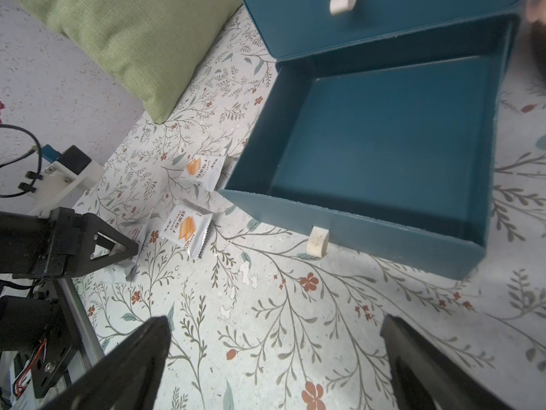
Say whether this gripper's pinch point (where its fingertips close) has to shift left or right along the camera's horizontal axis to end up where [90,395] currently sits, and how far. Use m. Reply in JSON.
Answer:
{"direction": "left", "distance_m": 0.049}

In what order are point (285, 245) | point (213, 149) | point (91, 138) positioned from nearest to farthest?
point (285, 245) → point (213, 149) → point (91, 138)

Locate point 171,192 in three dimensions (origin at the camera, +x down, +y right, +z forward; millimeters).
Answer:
(-19, -164, 370)

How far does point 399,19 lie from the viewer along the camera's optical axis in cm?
16.3

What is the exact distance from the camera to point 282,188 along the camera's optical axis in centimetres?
25.7

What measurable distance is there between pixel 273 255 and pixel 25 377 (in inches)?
15.65

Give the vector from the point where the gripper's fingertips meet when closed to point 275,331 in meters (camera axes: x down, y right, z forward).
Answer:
(0.052, 0.001, 0.102)

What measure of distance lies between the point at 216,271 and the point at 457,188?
235 mm

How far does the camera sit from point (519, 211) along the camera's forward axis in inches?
6.09

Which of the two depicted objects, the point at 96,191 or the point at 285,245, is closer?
the point at 285,245

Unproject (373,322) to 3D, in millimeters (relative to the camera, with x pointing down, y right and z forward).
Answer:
(80, 73, 168)

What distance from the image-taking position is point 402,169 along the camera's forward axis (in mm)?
203

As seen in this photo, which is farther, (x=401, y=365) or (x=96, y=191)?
(x=96, y=191)

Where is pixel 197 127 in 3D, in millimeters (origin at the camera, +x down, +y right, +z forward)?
(-136, -143, 428)

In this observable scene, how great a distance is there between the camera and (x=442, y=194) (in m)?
0.180

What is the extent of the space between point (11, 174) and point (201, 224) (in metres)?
0.554

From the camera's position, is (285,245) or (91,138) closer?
(285,245)

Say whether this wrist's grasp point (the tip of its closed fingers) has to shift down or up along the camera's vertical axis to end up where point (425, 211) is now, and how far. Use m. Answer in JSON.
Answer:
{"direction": "up", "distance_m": 0.044}

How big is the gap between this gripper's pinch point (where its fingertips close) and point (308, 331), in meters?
0.105

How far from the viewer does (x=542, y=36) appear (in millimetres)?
142

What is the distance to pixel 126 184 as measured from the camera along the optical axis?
46.2cm

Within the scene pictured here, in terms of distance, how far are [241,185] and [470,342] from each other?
20.2 cm

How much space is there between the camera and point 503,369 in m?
0.130

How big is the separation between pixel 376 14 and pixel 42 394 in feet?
1.710

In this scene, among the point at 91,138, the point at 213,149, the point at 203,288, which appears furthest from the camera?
the point at 91,138

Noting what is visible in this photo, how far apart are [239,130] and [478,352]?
0.341 m

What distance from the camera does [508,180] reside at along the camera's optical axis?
165 millimetres
